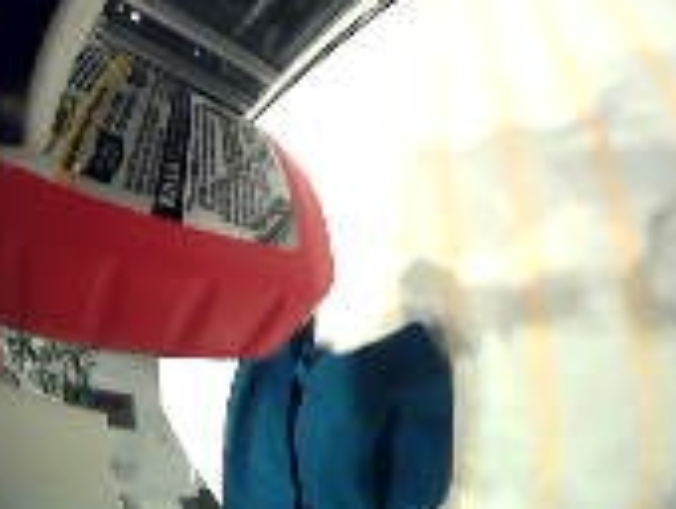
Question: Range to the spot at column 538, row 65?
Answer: Estimated at 18.5 cm.

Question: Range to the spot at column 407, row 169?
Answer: Estimated at 29.1 cm.

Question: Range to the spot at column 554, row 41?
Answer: Estimated at 17.4 cm.

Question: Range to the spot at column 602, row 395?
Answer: Estimated at 12.5 cm.

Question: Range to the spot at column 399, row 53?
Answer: Estimated at 35.6 cm.

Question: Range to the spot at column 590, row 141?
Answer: Estimated at 14.8 cm.

